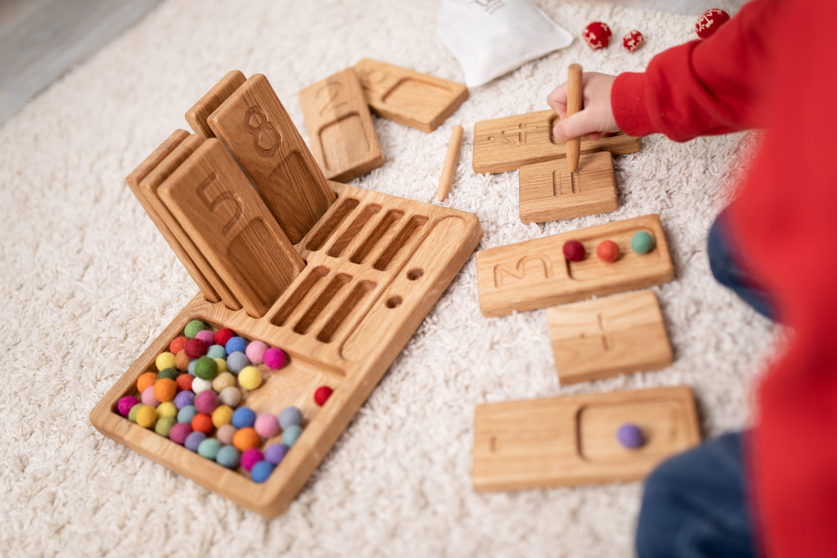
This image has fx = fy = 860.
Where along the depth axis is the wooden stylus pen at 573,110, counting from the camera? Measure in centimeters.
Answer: 72.1cm from the camera.
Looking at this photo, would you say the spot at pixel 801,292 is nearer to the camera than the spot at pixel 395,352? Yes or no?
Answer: yes
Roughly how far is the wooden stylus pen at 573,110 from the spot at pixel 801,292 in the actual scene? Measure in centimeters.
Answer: Close to 29.4cm.
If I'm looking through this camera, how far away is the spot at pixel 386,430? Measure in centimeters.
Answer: I'd estimate 66.7cm.
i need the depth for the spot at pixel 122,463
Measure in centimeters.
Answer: 70.0cm or so.
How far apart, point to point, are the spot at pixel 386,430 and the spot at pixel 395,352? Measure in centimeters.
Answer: Somewhere around 6.5cm.
